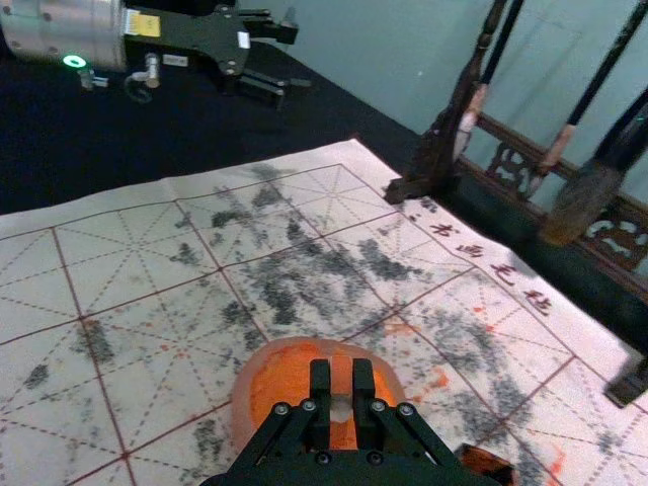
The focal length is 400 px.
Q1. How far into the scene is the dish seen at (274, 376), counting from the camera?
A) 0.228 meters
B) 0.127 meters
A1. A

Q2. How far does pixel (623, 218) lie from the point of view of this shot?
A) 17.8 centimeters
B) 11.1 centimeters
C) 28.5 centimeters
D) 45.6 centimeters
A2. C

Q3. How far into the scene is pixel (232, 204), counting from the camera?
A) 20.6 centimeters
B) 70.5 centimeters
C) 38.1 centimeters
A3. C

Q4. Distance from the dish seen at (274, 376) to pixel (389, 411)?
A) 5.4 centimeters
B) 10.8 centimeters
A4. B

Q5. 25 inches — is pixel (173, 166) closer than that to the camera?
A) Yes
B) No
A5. A

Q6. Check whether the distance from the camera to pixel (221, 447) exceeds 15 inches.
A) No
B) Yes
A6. A

